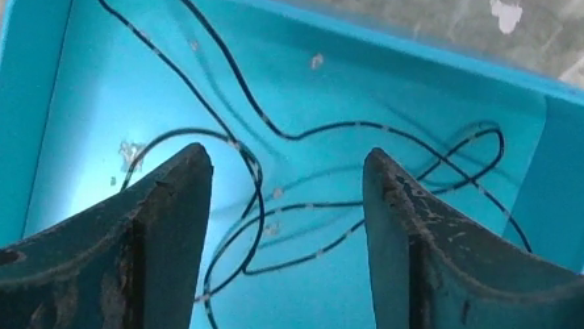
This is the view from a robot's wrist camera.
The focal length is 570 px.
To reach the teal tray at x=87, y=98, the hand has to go left.
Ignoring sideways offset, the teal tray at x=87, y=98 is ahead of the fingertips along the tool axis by 5 centimeters.
